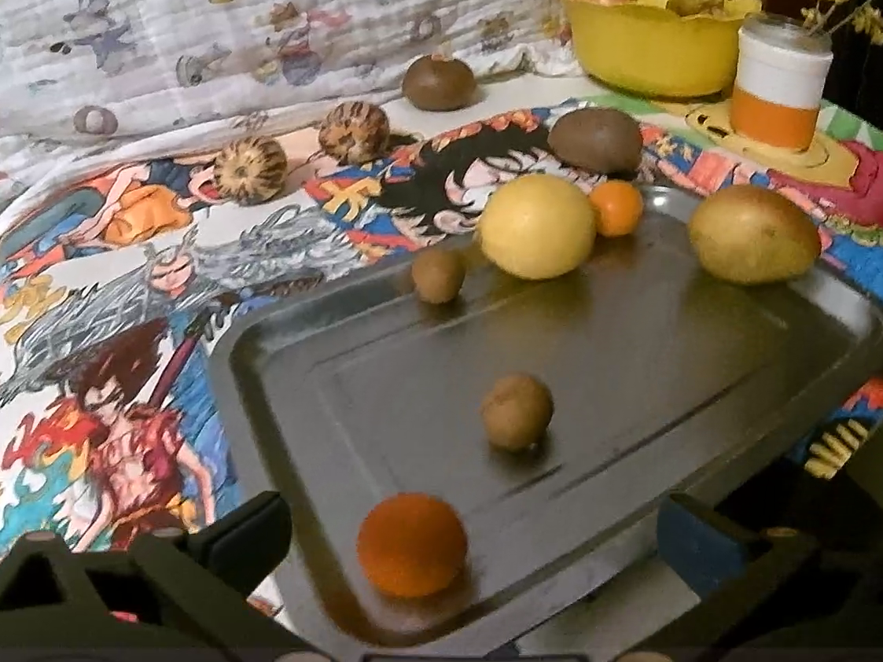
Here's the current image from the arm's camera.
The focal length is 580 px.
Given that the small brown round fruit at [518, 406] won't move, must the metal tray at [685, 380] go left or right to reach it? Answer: left
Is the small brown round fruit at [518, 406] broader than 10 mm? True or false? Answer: true
